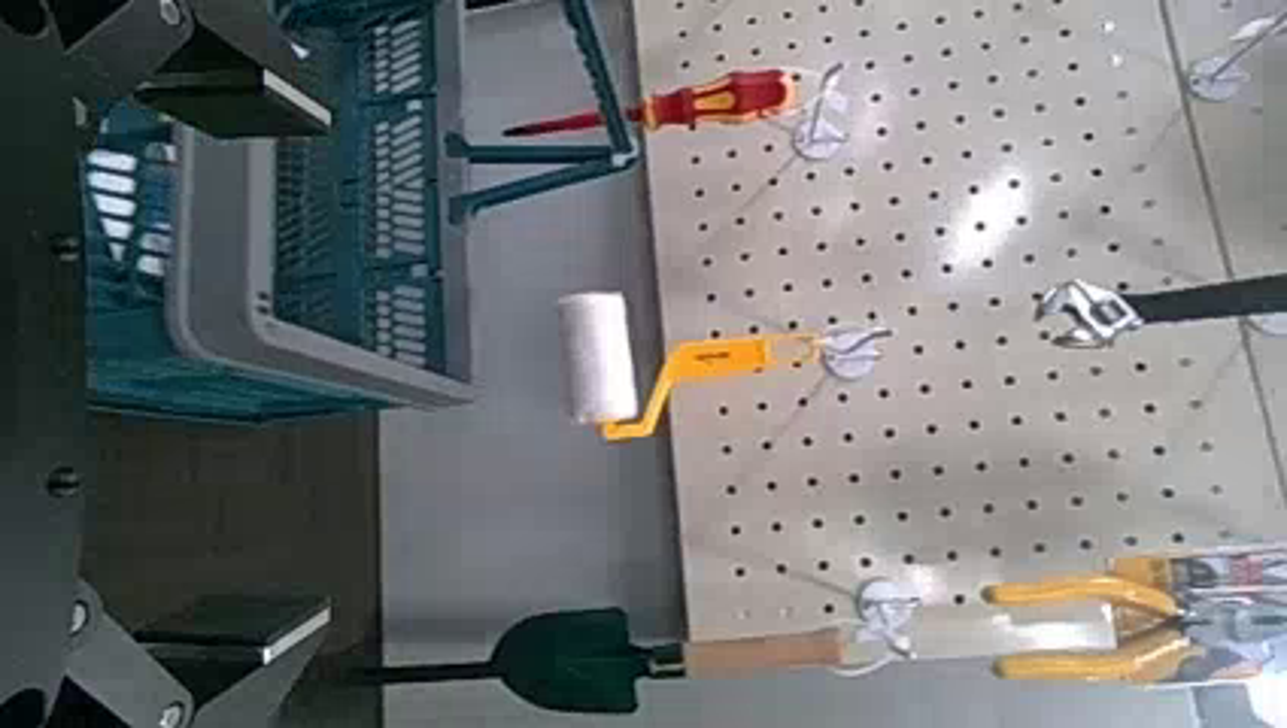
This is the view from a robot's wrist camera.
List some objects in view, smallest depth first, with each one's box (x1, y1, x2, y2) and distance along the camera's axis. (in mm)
1. yellow handled pliers: [983, 573, 1205, 682], 345 mm
2. yellow paint roller: [559, 291, 889, 440], 396 mm
3. teal plastic basket: [82, 3, 446, 422], 423 mm
4. red screwdriver: [504, 70, 795, 136], 428 mm
5. white pegboard: [634, 0, 1287, 637], 488 mm

